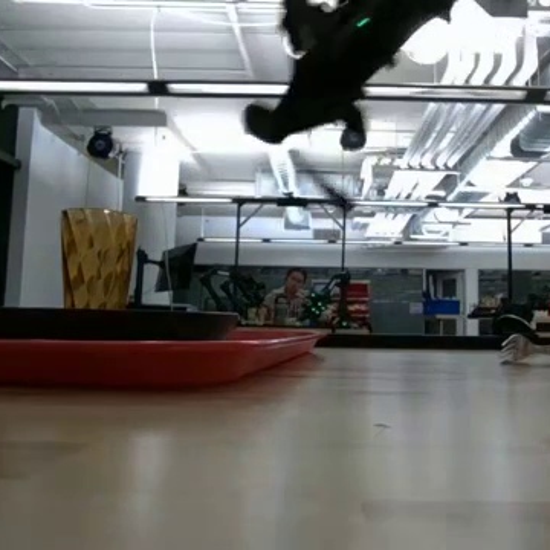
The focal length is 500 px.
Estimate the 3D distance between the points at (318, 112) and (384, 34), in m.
0.093
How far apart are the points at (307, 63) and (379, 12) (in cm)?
8.1
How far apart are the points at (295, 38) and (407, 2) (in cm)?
12.0
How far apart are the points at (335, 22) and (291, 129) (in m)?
0.118
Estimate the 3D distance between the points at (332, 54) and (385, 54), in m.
0.082
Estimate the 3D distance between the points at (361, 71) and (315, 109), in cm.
5.6
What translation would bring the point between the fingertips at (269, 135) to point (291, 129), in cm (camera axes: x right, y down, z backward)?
2.2, -0.5, 0.4
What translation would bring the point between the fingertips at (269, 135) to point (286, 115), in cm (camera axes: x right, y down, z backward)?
1.8, -1.6, 1.3
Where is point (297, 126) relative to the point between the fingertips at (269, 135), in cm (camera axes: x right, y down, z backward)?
2.8, -0.8, 0.4
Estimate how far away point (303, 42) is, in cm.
51.6
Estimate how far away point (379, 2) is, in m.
0.463
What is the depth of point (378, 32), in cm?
46.2
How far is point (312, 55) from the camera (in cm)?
46.0
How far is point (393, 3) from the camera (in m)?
0.461
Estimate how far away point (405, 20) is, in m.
0.468
